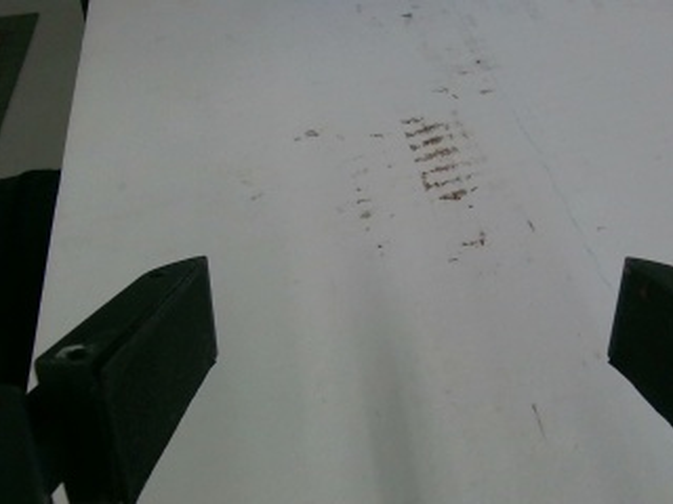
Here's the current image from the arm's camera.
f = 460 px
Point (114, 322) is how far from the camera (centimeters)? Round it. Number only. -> 7
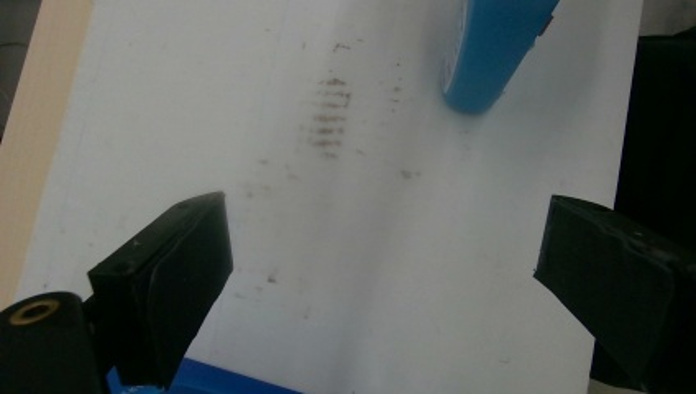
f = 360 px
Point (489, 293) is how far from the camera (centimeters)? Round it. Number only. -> 28
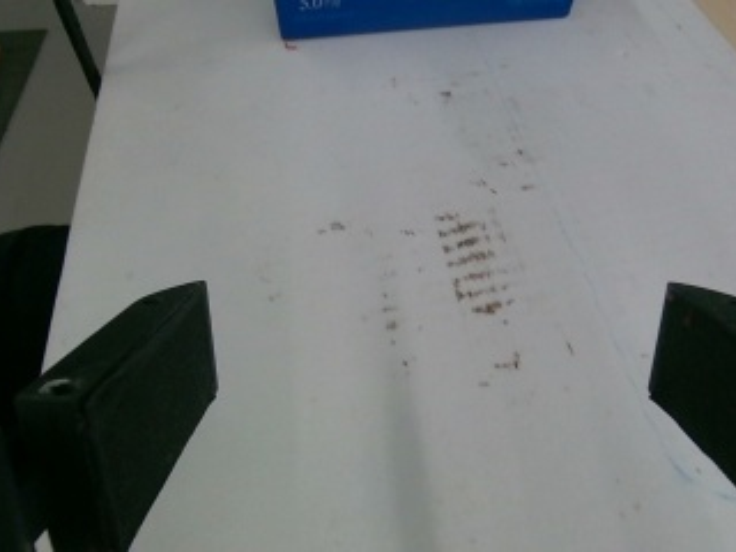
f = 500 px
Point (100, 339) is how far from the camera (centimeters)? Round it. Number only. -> 8
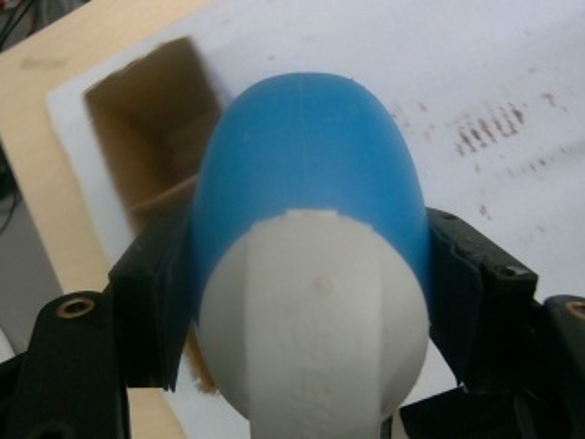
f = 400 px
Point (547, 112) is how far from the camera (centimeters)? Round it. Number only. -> 43
